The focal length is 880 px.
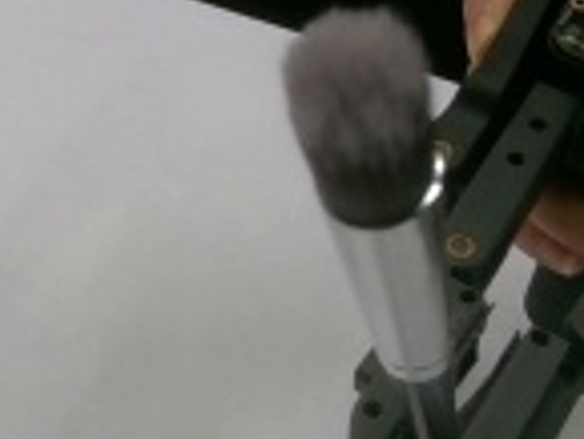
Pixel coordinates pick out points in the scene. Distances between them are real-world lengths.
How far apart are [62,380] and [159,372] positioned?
0.097ft

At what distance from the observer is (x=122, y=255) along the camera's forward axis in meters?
0.30

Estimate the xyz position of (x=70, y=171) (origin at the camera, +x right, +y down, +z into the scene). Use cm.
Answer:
(-8.5, -1.8, 33.3)

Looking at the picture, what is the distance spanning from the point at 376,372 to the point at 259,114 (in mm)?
272

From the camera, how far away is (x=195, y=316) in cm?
28.6

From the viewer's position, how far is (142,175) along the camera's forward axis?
34.3 cm

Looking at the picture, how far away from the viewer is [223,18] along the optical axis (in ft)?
1.59

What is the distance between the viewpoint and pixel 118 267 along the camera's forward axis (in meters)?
0.29

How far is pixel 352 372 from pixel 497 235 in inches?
5.35

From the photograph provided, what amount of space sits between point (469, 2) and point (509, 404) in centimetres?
9.6

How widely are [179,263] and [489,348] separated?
11.2cm

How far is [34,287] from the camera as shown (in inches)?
10.86

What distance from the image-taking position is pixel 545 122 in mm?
174

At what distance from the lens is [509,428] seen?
0.14m

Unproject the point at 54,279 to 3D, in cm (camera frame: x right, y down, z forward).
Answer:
(-7.8, 2.0, 28.2)

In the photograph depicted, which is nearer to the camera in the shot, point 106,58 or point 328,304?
point 328,304

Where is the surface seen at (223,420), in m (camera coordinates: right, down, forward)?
(-0.020, 0.059, 0.253)

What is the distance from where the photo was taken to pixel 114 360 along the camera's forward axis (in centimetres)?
26.1

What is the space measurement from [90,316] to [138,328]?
0.052 feet
